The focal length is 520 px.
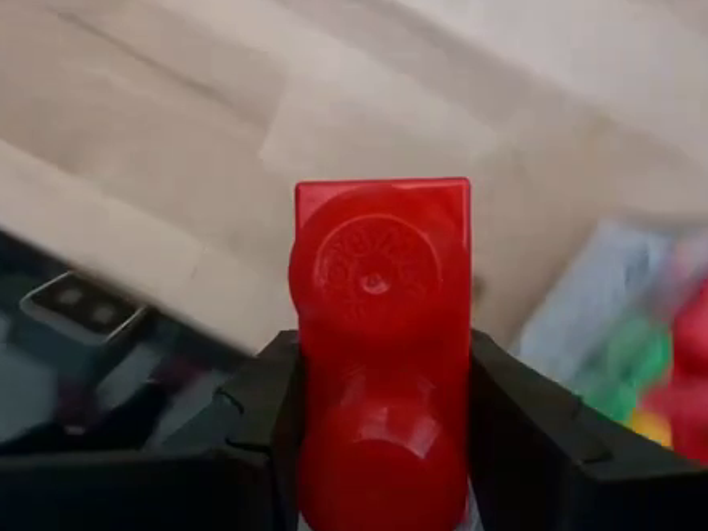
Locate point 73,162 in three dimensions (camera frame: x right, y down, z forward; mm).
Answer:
(-138, -50, 249)

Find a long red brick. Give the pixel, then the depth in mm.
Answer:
[379,340], 72 mm

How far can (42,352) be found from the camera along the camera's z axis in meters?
0.262

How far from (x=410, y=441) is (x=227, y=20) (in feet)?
0.713

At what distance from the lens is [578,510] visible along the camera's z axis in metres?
0.059

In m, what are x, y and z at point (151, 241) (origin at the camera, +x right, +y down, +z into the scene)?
(-0.102, -0.012, 0.257)

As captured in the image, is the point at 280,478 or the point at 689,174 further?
the point at 689,174

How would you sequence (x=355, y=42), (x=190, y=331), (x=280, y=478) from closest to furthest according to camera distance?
(x=280, y=478) → (x=355, y=42) → (x=190, y=331)

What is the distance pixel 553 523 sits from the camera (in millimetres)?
64

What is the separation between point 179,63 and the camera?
0.772ft

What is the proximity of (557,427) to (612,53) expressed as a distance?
214mm

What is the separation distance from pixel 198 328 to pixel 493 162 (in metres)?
0.168

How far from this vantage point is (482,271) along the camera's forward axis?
0.830ft

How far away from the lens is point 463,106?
9.24 inches

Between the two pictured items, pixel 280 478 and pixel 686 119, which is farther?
pixel 686 119

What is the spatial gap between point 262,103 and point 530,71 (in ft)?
0.397

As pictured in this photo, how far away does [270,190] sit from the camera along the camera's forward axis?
24.8 cm

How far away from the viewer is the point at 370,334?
71 millimetres
